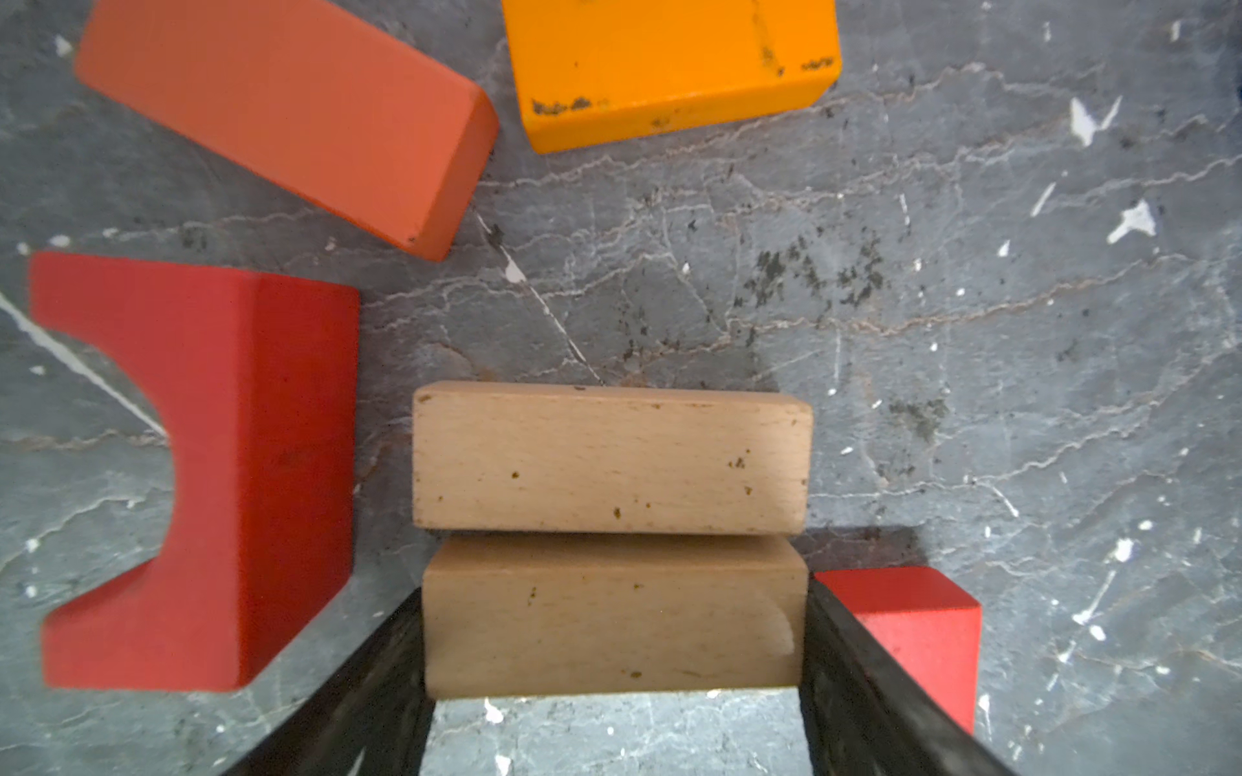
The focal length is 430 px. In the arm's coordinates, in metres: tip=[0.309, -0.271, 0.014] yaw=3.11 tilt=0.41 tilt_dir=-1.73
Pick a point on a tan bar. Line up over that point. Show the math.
Tan bar: at (615, 618)
Going straight down, the gripper lands at: (616, 617)
Gap right in the image ≈ -0.001 m
Gap up in the image ≈ 0.007 m
Image right, in the arm's axes = (cos(yaw), sin(yaw)) = (cos(3.11), sin(3.11)) = (-1.000, 0.032)
Image up, in the arm's axes = (-sin(yaw), cos(yaw)) = (-0.032, -1.000)
Move = gap right × image right + gap up × image up = -0.001 × (-1.000, 0.032) + 0.007 × (-0.032, -1.000) = (0.001, -0.007) m
Goal = tip + move = (0.309, -0.271) + (0.001, -0.007) = (0.310, -0.278) m
Length of the move = √(0.001² + (-0.007)²) = 0.007 m
Already lined up (within 0.02 m)? 0.007 < 0.02, so yes
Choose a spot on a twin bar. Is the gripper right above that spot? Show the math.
Twin bar: at (609, 456)
Going straight down, the gripper lands at: (616, 617)
Gap right in the image ≈ -0.002 m
Gap up in the image ≈ 0.036 m
Image right, in the arm's axes = (cos(yaw), sin(yaw)) = (cos(3.11), sin(3.11)) = (-1.000, 0.032)
Image up, in the arm's axes = (-sin(yaw), cos(yaw)) = (-0.032, -1.000)
Move = gap right × image right + gap up × image up = -0.002 × (-1.000, 0.032) + 0.036 × (-0.032, -1.000) = (0.001, -0.036) m
Goal = tip + move = (0.309, -0.271) + (0.001, -0.036) = (0.310, -0.307) m
Length of the move = √(0.001² + (-0.036)²) = 0.036 m
Lined up (within 0.02 m)? 0.036 ≥ 0.02, so no
